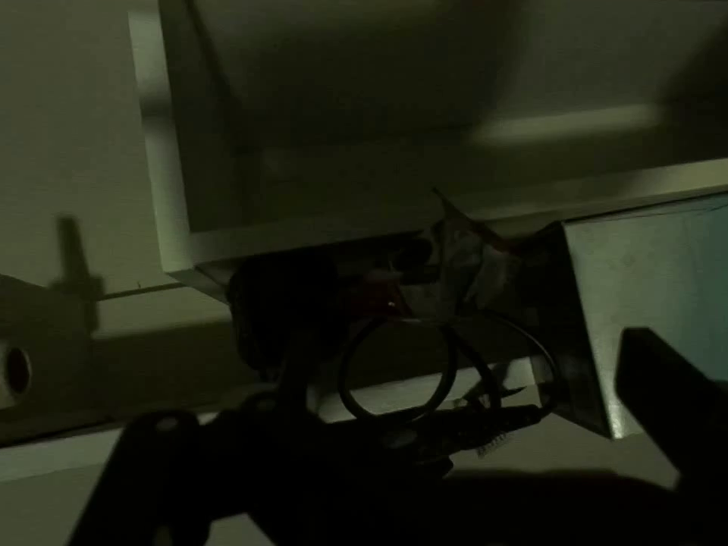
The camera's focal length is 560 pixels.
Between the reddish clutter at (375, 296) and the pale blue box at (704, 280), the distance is 16.1 cm.
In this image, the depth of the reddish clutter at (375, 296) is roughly 23.4 cm.
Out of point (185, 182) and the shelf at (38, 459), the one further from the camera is the shelf at (38, 459).
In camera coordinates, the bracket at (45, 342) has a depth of 46.7 cm.
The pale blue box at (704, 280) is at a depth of 26.5 cm.
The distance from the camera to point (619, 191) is 25.4 cm.
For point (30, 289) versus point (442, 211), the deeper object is point (30, 289).
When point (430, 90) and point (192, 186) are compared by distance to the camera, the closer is point (192, 186).
